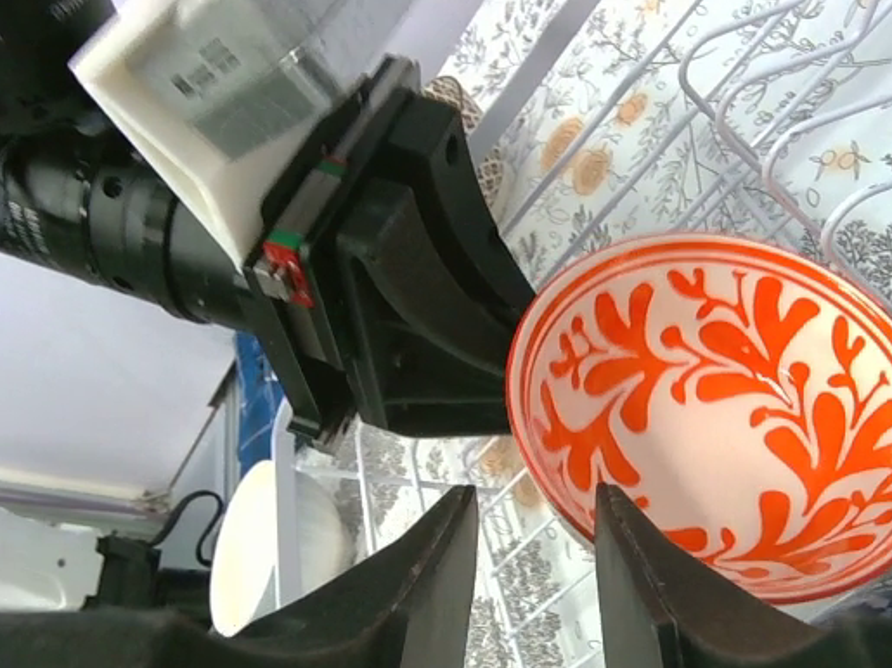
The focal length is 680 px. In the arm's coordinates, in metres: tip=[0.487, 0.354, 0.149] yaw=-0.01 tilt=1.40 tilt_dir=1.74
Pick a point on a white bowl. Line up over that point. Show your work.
White bowl: at (241, 582)
Going straight down, the gripper lands at: (814, 582)
Gap right in the picture ~ -0.399 m
Gap up in the picture ~ 0.053 m
Picture right, in the arm's axes = (cos(yaw), sin(yaw)) = (cos(-0.01), sin(-0.01)) = (1.000, -0.010)
Picture up, in the arm's axes = (-sin(yaw), cos(yaw)) = (0.010, 1.000)
Move = gap right * picture right + gap up * picture up = -0.399 * (1.000, -0.010) + 0.053 * (0.010, 1.000) = (-0.398, 0.057) m
New position = tip + move = (0.487, 0.354) + (-0.398, 0.057) = (0.089, 0.411) m
Distance to move = sqrt((-0.398)**2 + 0.057**2) = 0.402 m
Lined up before moving (within 0.02 m)? 0.402 >= 0.02, so no
